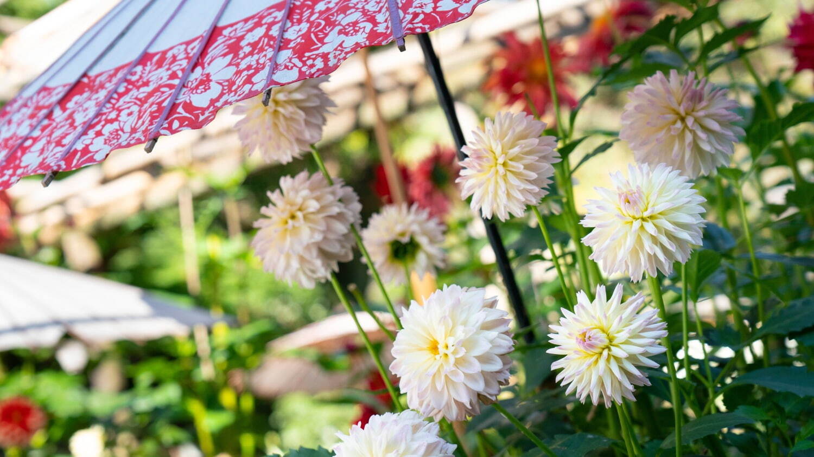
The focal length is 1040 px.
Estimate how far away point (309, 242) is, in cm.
114.5
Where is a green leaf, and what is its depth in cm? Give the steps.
Pixel: (706, 427)
Edges: (662, 442), (750, 418)
Size in the image = √((750 − 662)² + (442 − 418)²) = 91 px
Actual size ≈ 8.6 cm
Distance = focal length × actual size ÷ size in the image = 1040 × 8.6 ÷ 91 = 98.3 cm
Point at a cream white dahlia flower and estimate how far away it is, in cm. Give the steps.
Pixel: (452, 352)
Edges: (431, 416), (475, 289)
Size in the image = √((475 − 431)² + (416 − 289)²) = 134 px
Actual size ≈ 12.0 cm
Distance = focal length × actual size ÷ size in the image = 1040 × 12.0 ÷ 134 = 93.1 cm
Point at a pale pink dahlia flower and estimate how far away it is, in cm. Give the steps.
Pixel: (644, 222)
Edges: (591, 255), (697, 191)
Size in the image = √((697 − 591)² + (255 − 191)²) = 124 px
Actual size ≈ 11.0 cm
Distance = focal length × actual size ÷ size in the image = 1040 × 11.0 ÷ 124 = 92.3 cm
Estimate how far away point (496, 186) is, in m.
1.024
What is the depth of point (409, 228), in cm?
129.9
